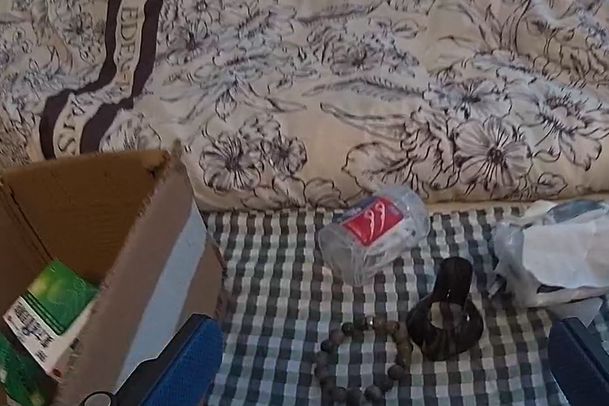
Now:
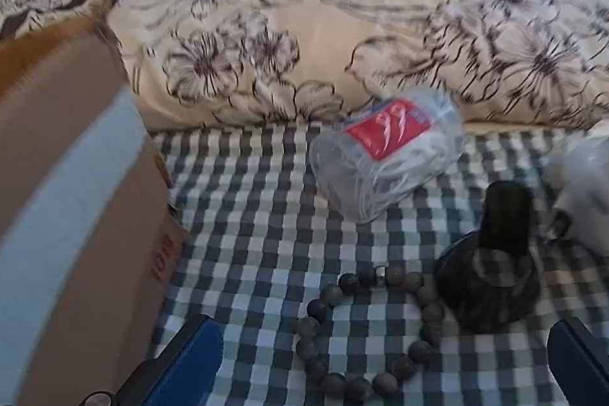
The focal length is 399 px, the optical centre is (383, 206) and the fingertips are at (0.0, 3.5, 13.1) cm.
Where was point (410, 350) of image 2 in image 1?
[389, 371]
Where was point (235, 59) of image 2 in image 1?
[257, 159]
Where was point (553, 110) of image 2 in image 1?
[504, 189]
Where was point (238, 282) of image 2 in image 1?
[271, 328]
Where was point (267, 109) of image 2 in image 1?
[283, 199]
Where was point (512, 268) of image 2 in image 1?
[462, 316]
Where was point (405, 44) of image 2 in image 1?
[386, 147]
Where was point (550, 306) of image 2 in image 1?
[488, 341]
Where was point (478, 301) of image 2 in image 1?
[433, 339]
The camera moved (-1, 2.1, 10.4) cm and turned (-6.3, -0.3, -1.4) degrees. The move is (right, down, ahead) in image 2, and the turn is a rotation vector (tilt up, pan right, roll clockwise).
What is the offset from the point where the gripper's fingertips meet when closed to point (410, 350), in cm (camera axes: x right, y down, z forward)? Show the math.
In image 1: (389, 371)
Lens distortion: too large to triangulate
Depth ≈ 18.6 cm
Right of the camera ≈ 1.3 cm
Down from the camera ≈ 7.1 cm
Offset = (right, down, depth) - fingertips = (1.3, 7.1, 18.6) - (0.0, 3.5, 13.1) = (1.3, 3.6, 5.5) cm
Is that point where the fingertips would close? no
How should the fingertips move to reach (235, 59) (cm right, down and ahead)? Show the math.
In image 1: (257, 159)
Lens distortion: too large to triangulate
Depth ≈ 28.3 cm
Right of the camera ≈ -11.6 cm
Down from the camera ≈ -11.5 cm
Offset = (right, down, depth) - fingertips = (-11.6, -11.5, 28.3) - (0.0, 3.5, 13.1) = (-11.6, -15.0, 15.2) cm
Is that point where the fingertips would close? no
